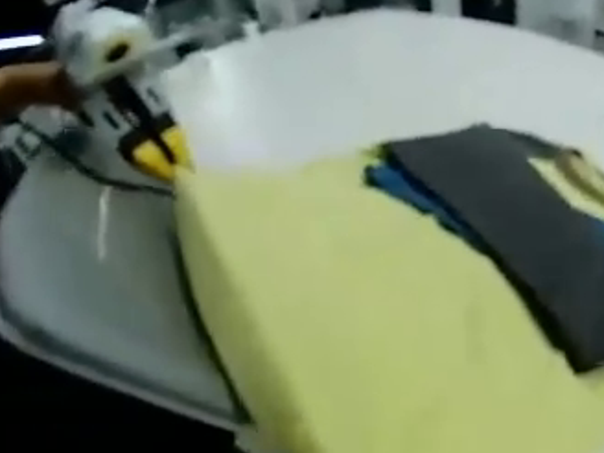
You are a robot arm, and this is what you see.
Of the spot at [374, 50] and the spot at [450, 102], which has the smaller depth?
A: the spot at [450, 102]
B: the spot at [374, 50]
A
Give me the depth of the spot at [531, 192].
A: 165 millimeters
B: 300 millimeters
B
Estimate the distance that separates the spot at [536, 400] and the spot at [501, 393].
19 millimeters
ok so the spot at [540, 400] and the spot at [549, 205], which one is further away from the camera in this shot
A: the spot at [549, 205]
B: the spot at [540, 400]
A
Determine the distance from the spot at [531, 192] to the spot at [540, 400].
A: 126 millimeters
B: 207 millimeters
B
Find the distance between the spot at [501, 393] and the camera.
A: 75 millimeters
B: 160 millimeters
B
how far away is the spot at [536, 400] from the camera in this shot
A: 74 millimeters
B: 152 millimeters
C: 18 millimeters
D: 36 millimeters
B
